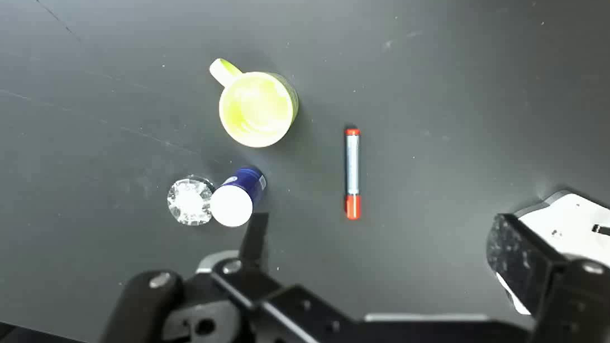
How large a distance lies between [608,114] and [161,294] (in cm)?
63.5

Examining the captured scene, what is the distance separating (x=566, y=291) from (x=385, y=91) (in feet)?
1.584

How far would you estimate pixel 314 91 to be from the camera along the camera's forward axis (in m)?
0.563

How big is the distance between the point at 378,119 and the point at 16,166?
54.4 cm

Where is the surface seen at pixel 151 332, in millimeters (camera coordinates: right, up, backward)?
(-33, -35, -89)

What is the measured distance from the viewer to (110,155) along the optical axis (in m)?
0.606

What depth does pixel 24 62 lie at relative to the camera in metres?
0.580

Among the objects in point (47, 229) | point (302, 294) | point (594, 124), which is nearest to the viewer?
point (302, 294)

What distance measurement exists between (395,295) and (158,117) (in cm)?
44.6

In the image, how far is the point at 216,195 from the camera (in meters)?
0.495

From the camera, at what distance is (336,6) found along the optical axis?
53.6 centimetres

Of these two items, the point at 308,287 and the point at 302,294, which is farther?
the point at 308,287

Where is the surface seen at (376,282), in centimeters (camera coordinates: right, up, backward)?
(11.1, -17.2, -63.1)

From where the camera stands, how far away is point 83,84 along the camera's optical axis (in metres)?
0.583

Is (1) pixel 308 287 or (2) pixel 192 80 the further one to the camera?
(1) pixel 308 287

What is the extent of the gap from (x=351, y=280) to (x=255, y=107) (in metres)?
0.301

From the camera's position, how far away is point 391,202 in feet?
1.955

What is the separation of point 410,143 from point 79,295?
0.581m

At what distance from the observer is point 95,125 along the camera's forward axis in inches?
23.49

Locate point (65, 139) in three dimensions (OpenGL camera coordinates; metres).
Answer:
(-0.352, 0.046, -0.605)

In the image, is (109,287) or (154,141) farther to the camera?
(109,287)

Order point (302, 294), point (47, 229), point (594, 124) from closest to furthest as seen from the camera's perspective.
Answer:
point (302, 294) < point (594, 124) < point (47, 229)

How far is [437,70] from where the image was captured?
54.7cm
